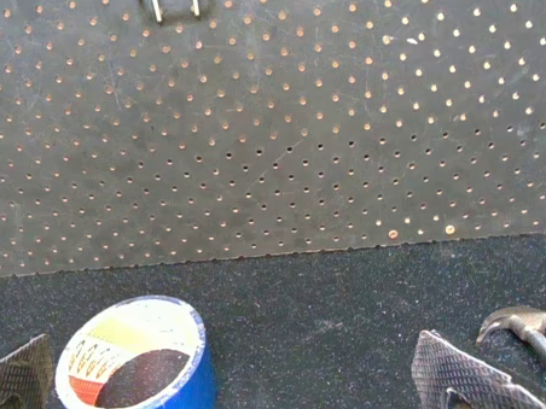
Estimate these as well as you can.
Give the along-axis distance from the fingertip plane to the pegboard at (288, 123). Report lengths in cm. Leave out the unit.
25.3

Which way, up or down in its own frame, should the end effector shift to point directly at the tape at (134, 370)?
down

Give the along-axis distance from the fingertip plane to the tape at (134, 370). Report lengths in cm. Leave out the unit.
11.9

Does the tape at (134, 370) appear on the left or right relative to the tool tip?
left

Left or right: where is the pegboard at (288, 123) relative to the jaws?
right

